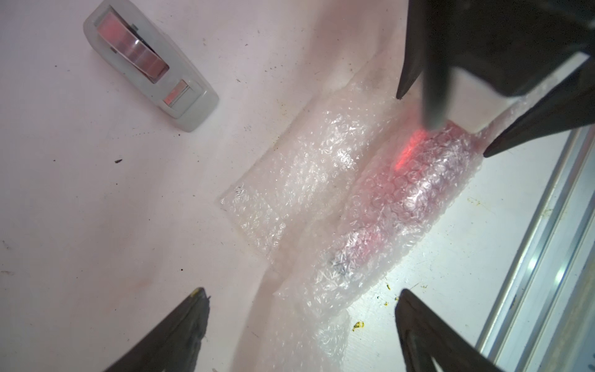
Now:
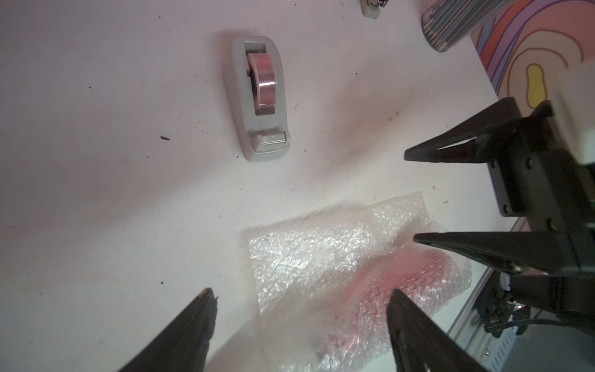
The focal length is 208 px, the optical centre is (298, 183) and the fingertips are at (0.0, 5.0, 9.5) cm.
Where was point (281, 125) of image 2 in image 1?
[181, 75]
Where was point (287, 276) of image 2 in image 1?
[280, 211]
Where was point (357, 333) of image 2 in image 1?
[376, 223]
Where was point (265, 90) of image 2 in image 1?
[137, 54]
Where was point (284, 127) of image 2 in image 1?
[188, 74]
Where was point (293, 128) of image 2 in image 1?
[211, 66]
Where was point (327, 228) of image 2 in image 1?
[301, 142]
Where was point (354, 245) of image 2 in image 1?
[340, 141]
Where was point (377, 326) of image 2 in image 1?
[393, 208]
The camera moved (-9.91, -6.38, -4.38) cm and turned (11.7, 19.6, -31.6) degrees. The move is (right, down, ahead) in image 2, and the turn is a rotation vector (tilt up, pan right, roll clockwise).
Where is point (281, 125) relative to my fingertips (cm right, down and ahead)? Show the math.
Same point in image 1: (181, 75)
Lens distortion: small
Without the rotation = (181, 75) rotated by (-11.7, -19.6, 31.6) degrees = (169, 38)
Disparity in x = 169 - 281 = -112 px
Pixels from centre = 169 - 298 = -129 px
Depth = (focal length * move right - pixels from centre * move ahead) / disparity = (208 * (-9.91) - (-129) * (-4.38)) / (-112) = (-2061.28 - 565.02) / (-112) = -2626.3 / (-112) = 23.4 cm
Right of the camera ≈ -1.9 cm
Down from the camera ≈ -6.1 cm
Offset = (right, down, depth) - fingertips = (-1.9, -6.1, 23.4) - (0.0, 5.0, 9.5) = (-1.9, -11.1, 13.9) cm
Is that point where the fingertips would close? no
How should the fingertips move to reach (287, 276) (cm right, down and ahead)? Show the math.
Same point in image 1: (280, 211)
Lens distortion: small
Without the rotation = (280, 211) rotated by (-11.7, -19.6, 31.6) degrees = (177, 222)
Disparity in x = 177 - 287 = -110 px
Pixels from centre = 177 - 298 = -121 px
Depth = (focal length * move right - pixels from centre * move ahead) / disparity = (208 * (-9.91) - (-121) * (-4.38)) / (-110) = (-2061.28 - 529.98) / (-110) = -2591.26 / (-110) = 23.6 cm
Right of the camera ≈ -1.2 cm
Down from the camera ≈ 9.8 cm
Offset = (right, down, depth) - fingertips = (-1.2, 9.8, 23.6) - (0.0, 5.0, 9.5) = (-1.2, 4.8, 14.1) cm
Is that point where the fingertips would close? no
